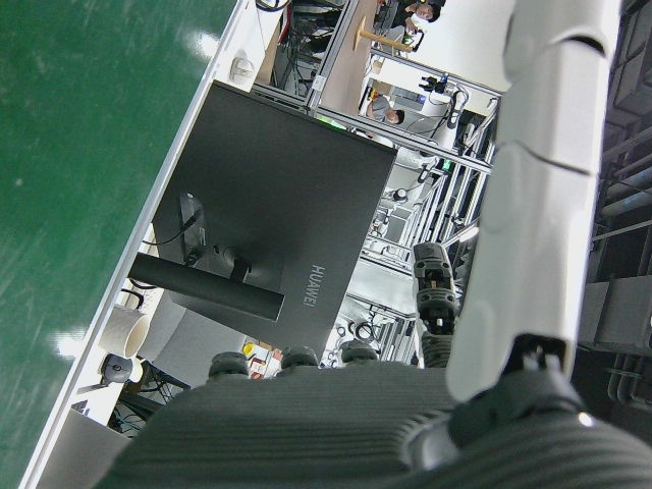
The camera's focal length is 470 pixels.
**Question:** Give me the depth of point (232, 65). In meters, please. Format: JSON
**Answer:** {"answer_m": 1.086}

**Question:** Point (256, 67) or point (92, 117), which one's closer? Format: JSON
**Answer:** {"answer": "point (92, 117)"}

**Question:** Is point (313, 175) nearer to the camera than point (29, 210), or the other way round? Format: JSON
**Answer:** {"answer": "point (29, 210)"}

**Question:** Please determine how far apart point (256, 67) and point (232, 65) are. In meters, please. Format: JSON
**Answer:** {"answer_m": 0.171}

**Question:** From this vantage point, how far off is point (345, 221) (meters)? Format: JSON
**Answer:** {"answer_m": 0.579}

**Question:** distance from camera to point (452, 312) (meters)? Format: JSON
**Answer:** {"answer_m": 0.224}

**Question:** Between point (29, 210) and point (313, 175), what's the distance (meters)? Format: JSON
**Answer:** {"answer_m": 0.400}

